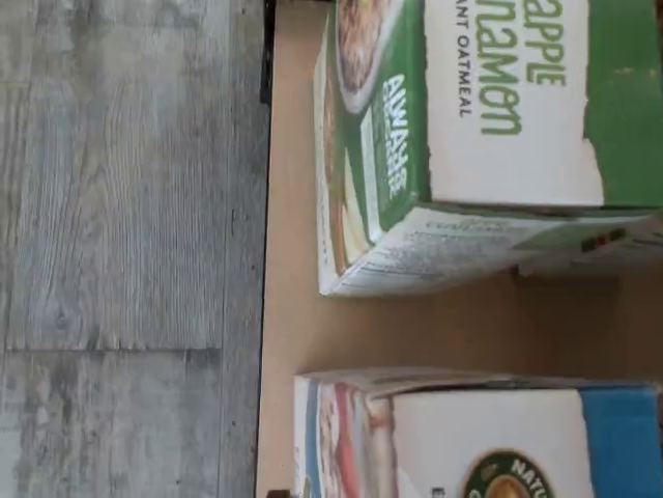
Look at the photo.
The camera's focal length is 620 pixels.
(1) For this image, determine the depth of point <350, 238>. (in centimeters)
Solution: 22.0 centimeters
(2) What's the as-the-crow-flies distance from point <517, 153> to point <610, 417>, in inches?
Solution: 2.4 inches
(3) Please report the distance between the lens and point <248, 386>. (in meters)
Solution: 0.401 meters
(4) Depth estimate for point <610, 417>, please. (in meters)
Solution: 0.136 meters
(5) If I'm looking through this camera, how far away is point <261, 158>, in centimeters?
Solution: 42.9 centimeters
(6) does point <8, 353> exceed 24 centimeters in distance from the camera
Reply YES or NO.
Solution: YES
